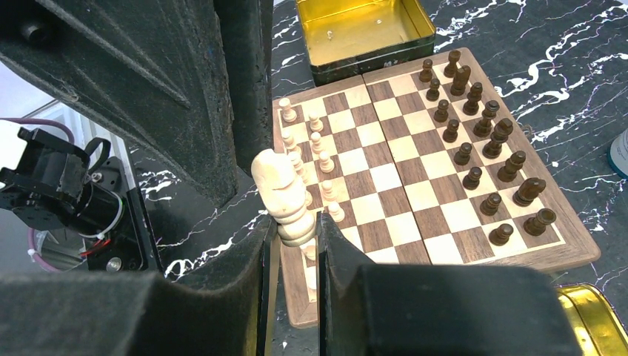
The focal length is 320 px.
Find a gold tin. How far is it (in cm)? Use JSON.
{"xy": [365, 35], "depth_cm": 49.7}
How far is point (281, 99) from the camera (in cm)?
43.7
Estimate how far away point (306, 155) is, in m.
0.388
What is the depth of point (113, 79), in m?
0.094
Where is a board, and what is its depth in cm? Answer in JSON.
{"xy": [415, 222], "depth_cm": 32.4}
